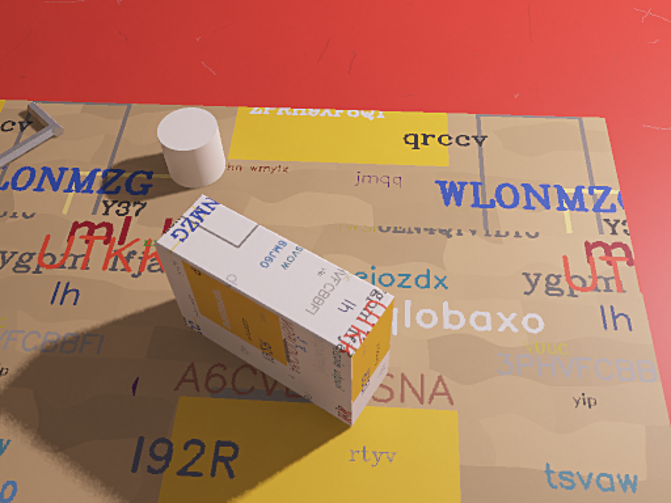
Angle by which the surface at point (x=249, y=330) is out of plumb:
0°
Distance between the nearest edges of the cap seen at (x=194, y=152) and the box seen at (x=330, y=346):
5.4 cm
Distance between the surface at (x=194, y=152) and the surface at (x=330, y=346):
13.3 cm
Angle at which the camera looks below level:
55°
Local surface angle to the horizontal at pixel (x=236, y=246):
0°
